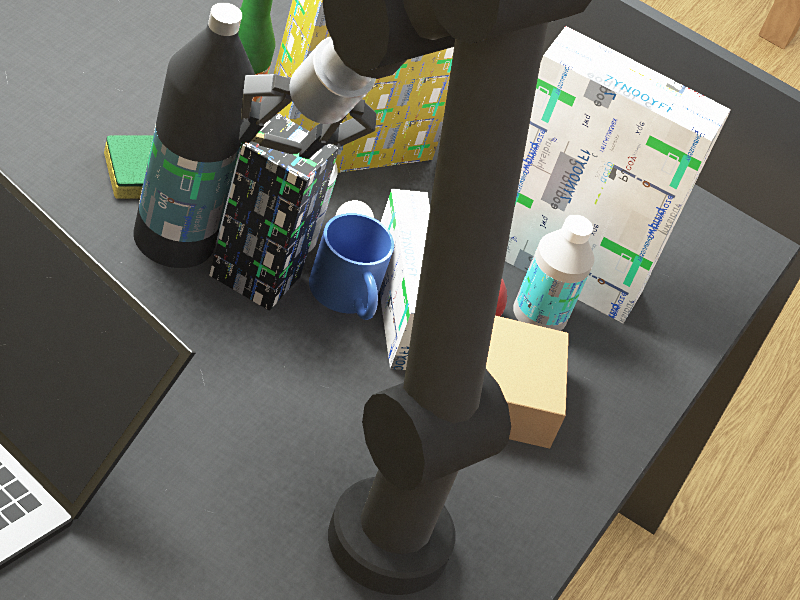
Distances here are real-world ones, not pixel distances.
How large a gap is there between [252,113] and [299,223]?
22.1 cm

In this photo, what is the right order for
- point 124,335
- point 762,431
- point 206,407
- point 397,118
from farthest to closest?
point 762,431 > point 397,118 > point 206,407 > point 124,335

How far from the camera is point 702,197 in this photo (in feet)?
7.742

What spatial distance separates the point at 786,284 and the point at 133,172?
2.894 feet

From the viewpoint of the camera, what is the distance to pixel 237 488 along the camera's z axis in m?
1.896

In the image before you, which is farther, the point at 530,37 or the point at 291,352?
the point at 291,352

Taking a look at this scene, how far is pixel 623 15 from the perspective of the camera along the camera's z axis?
7.929 ft

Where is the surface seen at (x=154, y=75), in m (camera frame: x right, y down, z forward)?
(-0.282, -0.258, 2.269)

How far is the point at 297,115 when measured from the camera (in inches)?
83.85

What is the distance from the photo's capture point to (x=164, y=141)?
1.964 metres

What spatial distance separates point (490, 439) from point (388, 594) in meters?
0.208

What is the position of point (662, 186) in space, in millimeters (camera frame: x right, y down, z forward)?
(272, -118, 2043)

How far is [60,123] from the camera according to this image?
85.73 inches

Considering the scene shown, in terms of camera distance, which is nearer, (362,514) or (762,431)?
(362,514)

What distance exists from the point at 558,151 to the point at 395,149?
241 millimetres

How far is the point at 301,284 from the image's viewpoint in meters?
2.101

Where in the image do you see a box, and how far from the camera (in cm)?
(271, 215), 197.9 cm

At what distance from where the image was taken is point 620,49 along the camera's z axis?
2447mm
